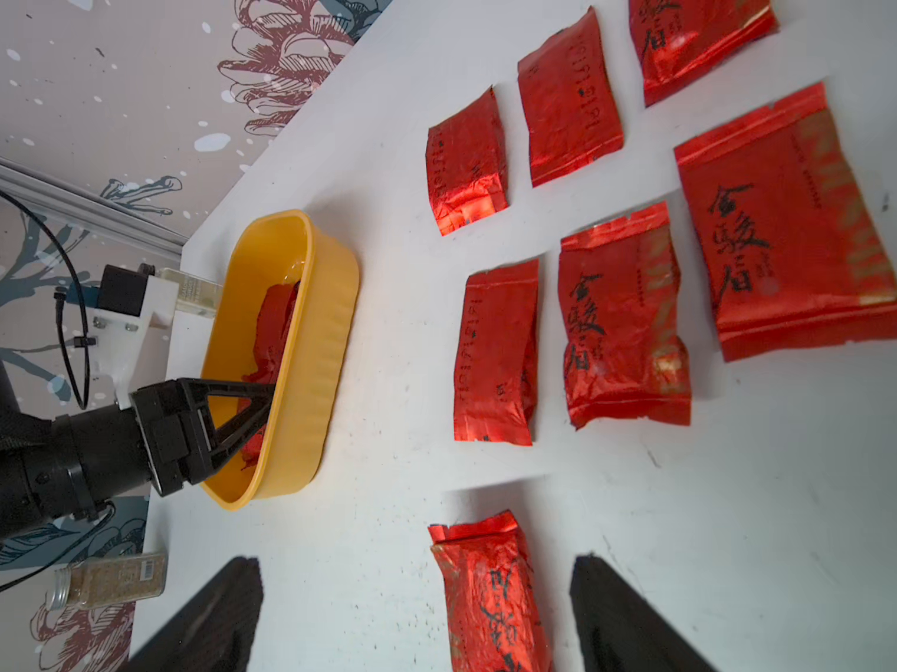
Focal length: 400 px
If the camera rolled a half turn around its lens axis, which side of the image would the red foil tea bag at (801, 273) be on, left or right?
Answer: Left
If the photo were mistakenly rotated 180 degrees and then flipped top-to-bottom, which side of centre would the red foil tea bag at (801, 273) be on, left or right?
Answer: Left
